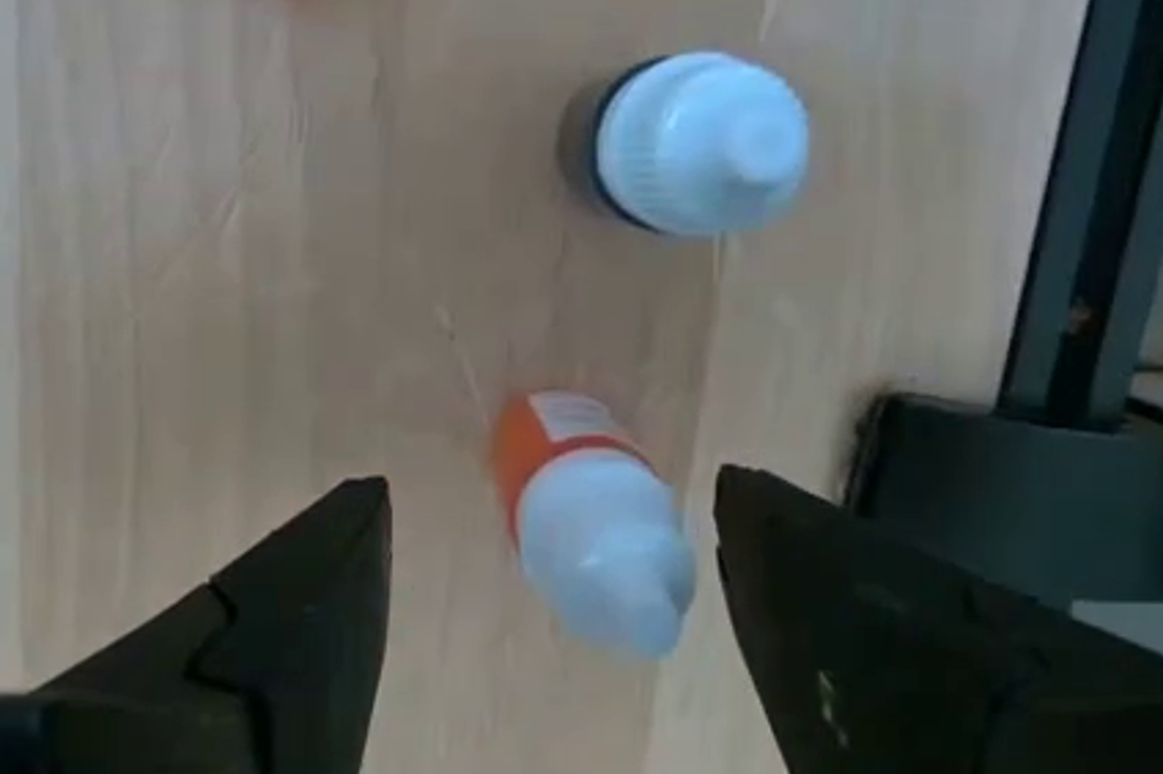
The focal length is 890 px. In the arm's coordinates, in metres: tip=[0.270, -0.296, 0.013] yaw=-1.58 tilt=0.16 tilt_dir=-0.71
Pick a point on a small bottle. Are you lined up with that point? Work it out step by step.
Small bottle: at (607, 558)
Where the gripper would land: (546, 494)
Offset right in the picture ~ 0.001 m
Offset up in the picture ~ 0.004 m
Picture right, in the arm's axes = (cos(yaw), sin(yaw)) = (cos(-1.58), sin(-1.58)) = (-0.009, -1.000)
Picture up, in the arm's axes = (-sin(yaw), cos(yaw)) = (1.000, -0.009)
Move = offset right * picture right + offset up * picture up = 0.001 * (-0.009, -1.000) + 0.004 * (1.000, -0.009) = (0.004, -0.001) m
Target = tip + move = (0.270, -0.296) + (0.004, -0.001) = (0.274, -0.297) m
Length of the move = sqrt(0.004**2 + (-0.001)**2) = 0.004 m
Lined up (within 0.02 m)? 0.004 < 0.02, so yes
